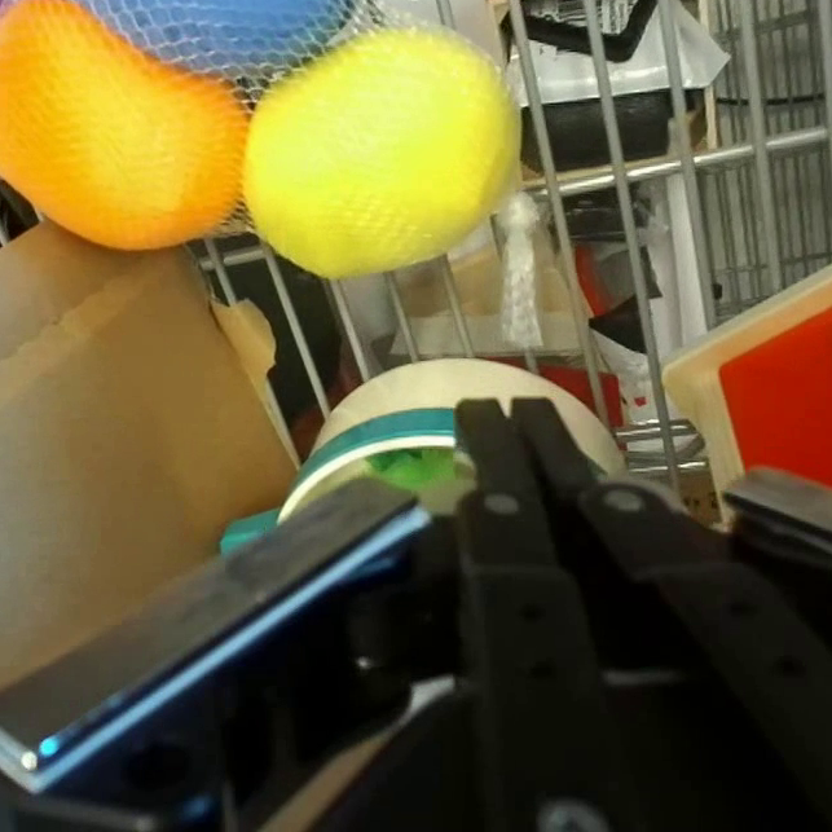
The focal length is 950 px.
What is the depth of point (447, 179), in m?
0.252
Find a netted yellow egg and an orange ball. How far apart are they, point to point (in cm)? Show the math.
Netted yellow egg: pixel (381, 144), depth ≈ 24.9 cm
Orange ball: pixel (110, 131), depth ≈ 26.2 cm
Gap across the image ≈ 7.5 cm
Depth gap = 26.2 − 24.9 = 1.3 cm
Distance = √(gap across the image² + depth gap²) = √(7.5² + 1.3²) = 7.6 cm
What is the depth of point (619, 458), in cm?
32.3
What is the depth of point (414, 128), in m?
0.248
